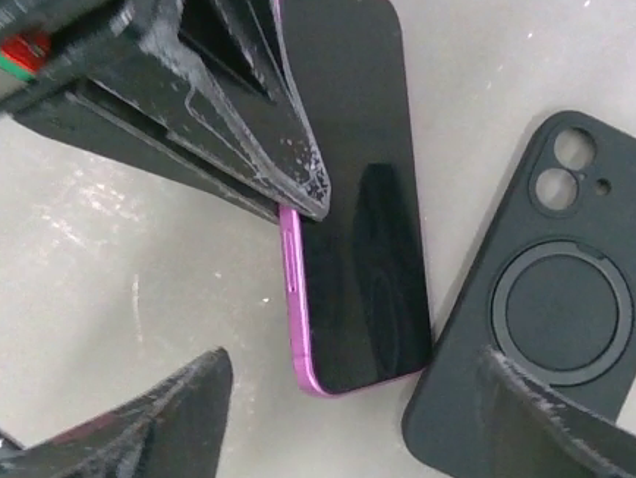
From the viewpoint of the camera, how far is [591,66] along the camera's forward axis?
0.767 feet

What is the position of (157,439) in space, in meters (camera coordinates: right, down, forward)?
(-0.026, 0.033, 0.094)

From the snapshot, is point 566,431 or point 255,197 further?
point 255,197

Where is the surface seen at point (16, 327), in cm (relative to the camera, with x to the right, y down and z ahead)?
(-11.7, 3.5, 23.2)

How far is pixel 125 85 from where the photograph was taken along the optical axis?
12.1cm

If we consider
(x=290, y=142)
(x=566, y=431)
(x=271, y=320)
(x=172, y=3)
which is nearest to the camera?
(x=566, y=431)

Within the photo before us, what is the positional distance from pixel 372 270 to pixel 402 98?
0.245 ft

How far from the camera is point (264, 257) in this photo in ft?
0.757

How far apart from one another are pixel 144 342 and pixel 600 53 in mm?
219

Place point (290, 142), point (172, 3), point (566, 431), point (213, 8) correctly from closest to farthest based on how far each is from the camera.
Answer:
point (566, 431) < point (172, 3) < point (213, 8) < point (290, 142)

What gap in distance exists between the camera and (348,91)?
8.12 inches

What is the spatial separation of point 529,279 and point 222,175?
4.90 inches

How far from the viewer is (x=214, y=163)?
0.148 meters

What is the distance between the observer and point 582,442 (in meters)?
0.082

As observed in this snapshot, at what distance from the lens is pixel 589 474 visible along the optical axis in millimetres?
71

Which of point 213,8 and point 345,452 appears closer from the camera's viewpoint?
point 213,8

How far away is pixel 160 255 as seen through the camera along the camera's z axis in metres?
0.233

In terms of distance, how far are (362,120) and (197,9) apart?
0.088m

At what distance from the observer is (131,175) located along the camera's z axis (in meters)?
0.237

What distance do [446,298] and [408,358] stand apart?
33 mm

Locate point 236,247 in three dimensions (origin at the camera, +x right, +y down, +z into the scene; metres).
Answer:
(-0.032, 0.004, 0.232)

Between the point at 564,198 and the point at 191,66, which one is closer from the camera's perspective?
the point at 191,66

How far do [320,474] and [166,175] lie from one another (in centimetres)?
13.2
